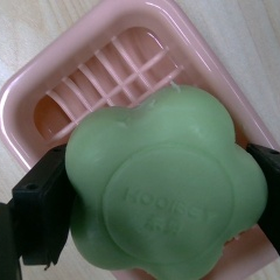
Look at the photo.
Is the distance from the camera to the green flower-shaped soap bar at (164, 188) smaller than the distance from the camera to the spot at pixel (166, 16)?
Yep.
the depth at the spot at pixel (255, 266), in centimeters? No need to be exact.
11
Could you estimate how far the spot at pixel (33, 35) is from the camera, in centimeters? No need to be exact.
12
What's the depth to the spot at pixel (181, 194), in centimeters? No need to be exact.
7
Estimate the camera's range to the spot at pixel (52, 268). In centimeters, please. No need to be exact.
14
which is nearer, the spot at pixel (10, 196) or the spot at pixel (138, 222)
spot at pixel (138, 222)
